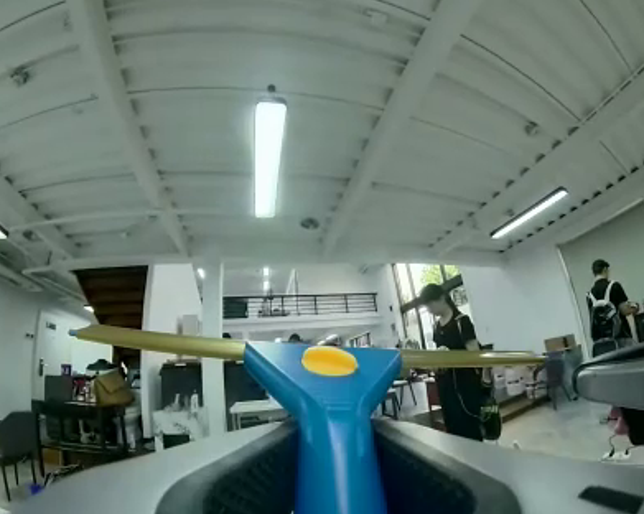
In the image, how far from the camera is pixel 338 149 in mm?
2325

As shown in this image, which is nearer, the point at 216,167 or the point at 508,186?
the point at 216,167

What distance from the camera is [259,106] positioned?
1.491 m

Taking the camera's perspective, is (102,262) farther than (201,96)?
Yes

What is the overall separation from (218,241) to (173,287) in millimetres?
1366

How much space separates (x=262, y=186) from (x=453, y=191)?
2.356m

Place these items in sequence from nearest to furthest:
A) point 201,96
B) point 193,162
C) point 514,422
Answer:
1. point 201,96
2. point 193,162
3. point 514,422

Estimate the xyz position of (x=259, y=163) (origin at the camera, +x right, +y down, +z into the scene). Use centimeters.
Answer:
(-48.7, -73.6, 193.0)

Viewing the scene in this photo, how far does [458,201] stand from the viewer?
3.204 metres

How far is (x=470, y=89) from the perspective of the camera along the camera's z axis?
1732mm

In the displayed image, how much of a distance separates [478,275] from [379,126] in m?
5.421

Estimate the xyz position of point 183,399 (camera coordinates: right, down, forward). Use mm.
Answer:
(-1682, 1633, 2461)

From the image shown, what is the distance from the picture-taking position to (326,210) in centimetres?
321.2

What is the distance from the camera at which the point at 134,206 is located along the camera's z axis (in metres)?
2.584

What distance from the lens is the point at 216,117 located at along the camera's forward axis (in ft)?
6.107

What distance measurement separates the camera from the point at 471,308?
591.1 cm

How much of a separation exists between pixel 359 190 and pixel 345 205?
342 mm
